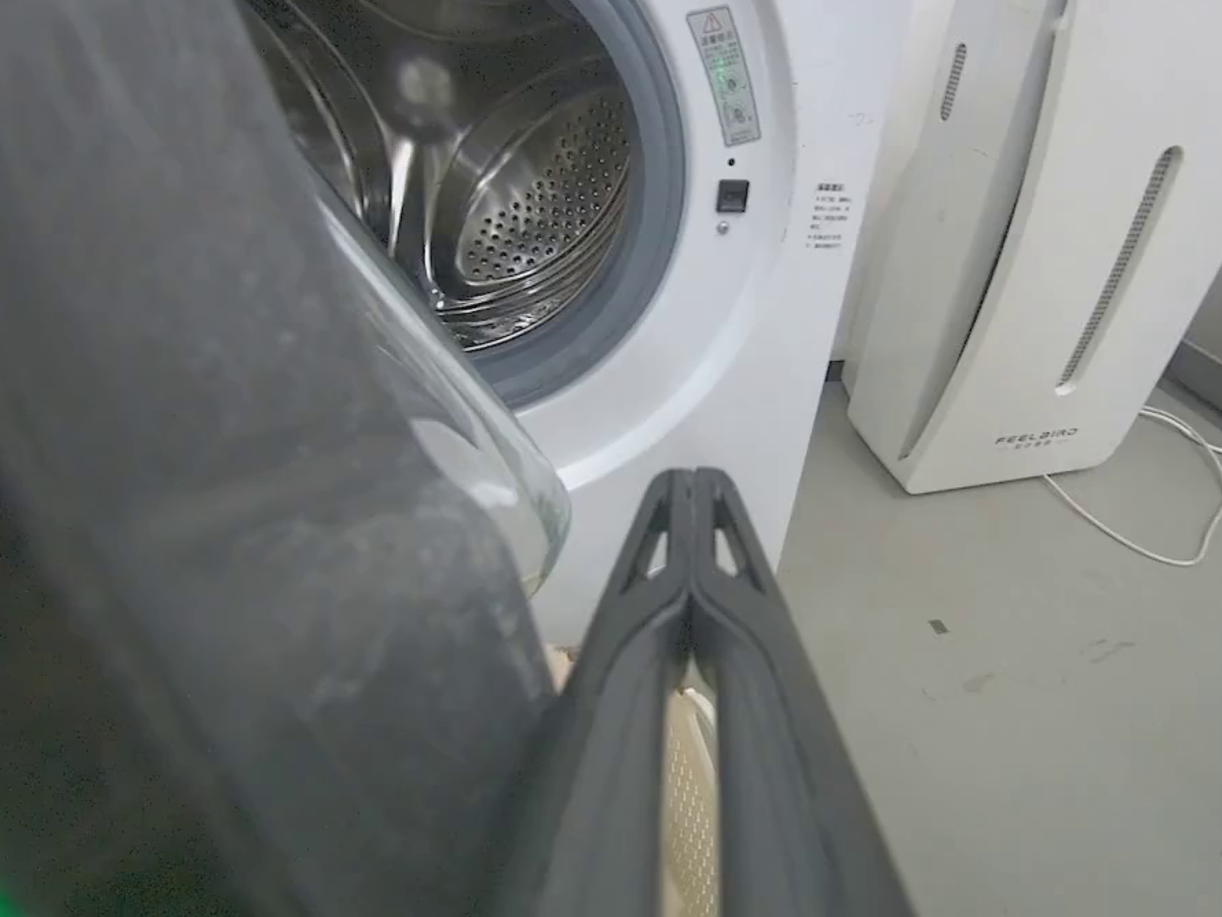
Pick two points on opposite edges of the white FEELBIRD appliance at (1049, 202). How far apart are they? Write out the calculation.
Actual size ~ 41.1 cm
Endpoints: (916, 154), (1220, 264)
Apparent size = sqrt((1220 - 916)**2 + (264 - 154)**2) = 323 px
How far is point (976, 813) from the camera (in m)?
0.62
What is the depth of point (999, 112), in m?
0.70
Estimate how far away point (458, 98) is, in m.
0.70
